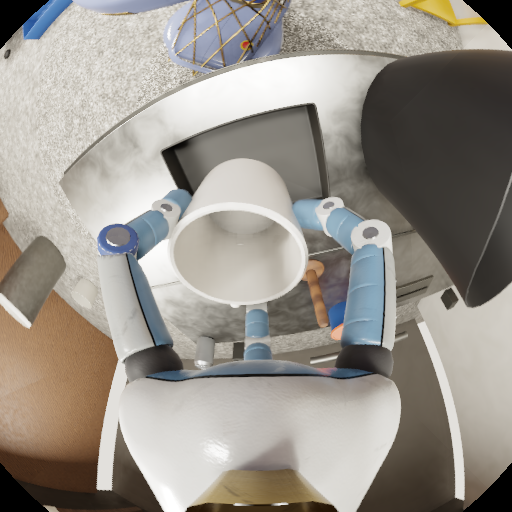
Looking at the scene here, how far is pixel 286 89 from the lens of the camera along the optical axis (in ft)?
0.753

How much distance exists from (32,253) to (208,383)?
2.444m

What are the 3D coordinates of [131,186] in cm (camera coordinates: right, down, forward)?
(-25.3, -14.1, 33.1)

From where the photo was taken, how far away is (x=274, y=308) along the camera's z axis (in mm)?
602

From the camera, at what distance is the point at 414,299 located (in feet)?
2.038

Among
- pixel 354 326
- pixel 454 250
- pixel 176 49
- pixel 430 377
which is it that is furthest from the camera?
pixel 430 377

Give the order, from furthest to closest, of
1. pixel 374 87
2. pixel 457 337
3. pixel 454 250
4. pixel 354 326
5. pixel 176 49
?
1. pixel 457 337
2. pixel 176 49
3. pixel 374 87
4. pixel 454 250
5. pixel 354 326

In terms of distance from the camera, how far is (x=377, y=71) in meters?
0.184

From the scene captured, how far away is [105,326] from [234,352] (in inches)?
118.73

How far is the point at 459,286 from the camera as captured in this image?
0.137 m

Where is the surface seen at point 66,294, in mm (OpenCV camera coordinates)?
(-2789, 567, 1926)

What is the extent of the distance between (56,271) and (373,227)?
2.511 m

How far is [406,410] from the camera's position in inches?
57.79

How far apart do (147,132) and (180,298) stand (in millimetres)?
465

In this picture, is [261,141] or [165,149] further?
[261,141]

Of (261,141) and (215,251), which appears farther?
(261,141)

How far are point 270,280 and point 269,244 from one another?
1.57 inches

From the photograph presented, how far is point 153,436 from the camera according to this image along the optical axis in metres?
0.024

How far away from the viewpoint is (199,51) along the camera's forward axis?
1.416ft

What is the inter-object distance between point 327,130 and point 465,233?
26.4cm

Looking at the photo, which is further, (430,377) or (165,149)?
(430,377)

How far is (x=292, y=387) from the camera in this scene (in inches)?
1.04

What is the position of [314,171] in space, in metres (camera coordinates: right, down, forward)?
(0.104, -0.151, 0.322)
